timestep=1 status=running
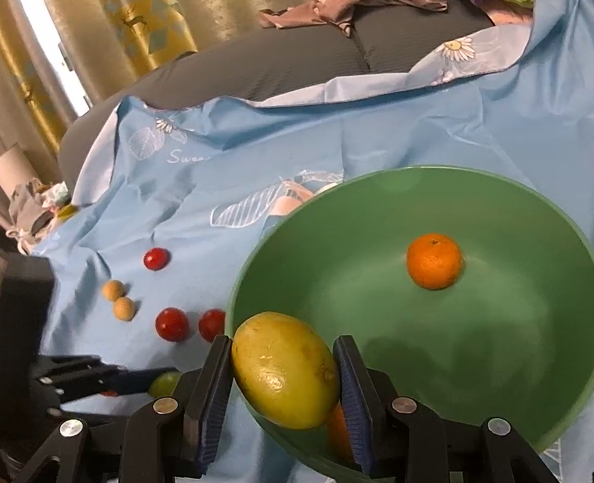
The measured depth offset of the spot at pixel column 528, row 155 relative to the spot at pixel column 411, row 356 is 12.5 cm.
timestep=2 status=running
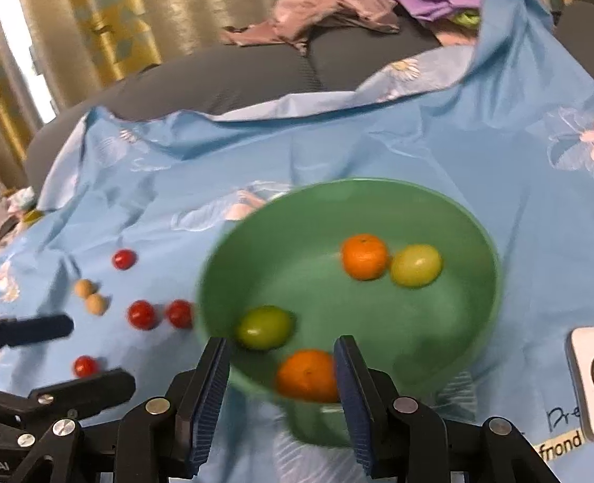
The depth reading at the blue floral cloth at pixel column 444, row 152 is 44.3 cm.
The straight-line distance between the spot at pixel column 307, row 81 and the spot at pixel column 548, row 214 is 49.3 cm.
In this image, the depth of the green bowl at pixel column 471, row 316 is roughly 20.2 cm.
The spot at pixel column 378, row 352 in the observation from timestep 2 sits 23.0 cm from the camera.
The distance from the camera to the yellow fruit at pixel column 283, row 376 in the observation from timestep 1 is 9.3 cm.
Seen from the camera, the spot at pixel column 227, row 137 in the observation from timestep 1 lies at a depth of 57.5 cm.
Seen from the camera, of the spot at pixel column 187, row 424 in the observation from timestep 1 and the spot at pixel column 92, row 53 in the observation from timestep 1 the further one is the spot at pixel column 92, row 53 in the observation from timestep 1.
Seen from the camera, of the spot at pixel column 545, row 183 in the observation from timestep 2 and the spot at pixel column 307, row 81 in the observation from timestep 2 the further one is the spot at pixel column 307, row 81 in the observation from timestep 2.
